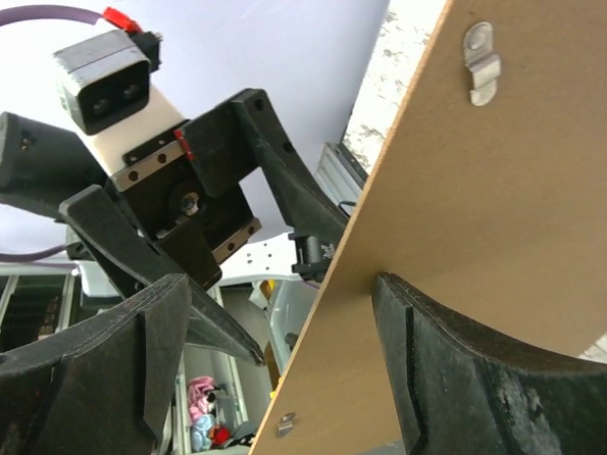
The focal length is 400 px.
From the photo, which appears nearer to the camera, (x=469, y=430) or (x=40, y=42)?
(x=469, y=430)

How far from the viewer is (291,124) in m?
0.778

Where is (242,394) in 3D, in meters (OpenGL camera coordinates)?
(-0.340, -0.924, -2.207)

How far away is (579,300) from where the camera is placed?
25.3 centimetres

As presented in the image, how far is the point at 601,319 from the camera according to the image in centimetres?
30.3

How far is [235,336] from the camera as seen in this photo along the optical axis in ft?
0.670

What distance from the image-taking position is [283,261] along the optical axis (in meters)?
0.558

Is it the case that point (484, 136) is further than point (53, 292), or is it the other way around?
point (53, 292)

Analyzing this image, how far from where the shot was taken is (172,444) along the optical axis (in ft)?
6.311

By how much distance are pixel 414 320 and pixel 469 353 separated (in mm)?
27

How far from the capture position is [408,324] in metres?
0.103

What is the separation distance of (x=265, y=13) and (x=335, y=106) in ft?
0.705

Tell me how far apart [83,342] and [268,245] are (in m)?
0.486

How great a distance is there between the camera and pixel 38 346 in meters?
0.080

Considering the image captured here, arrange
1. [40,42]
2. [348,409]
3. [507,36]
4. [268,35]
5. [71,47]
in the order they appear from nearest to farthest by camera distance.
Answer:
1. [507,36]
2. [71,47]
3. [348,409]
4. [40,42]
5. [268,35]

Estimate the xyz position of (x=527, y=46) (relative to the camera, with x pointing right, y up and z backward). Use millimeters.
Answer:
(60, 48, -107)

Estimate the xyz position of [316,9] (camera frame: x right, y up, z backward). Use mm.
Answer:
(22, 360, -657)

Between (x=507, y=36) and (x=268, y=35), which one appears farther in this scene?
(x=268, y=35)

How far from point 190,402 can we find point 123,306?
89.97 inches

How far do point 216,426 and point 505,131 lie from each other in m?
2.217

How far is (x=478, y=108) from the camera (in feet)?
0.375

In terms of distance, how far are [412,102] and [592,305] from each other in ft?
0.826

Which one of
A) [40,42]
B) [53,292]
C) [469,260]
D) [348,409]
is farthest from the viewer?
[53,292]
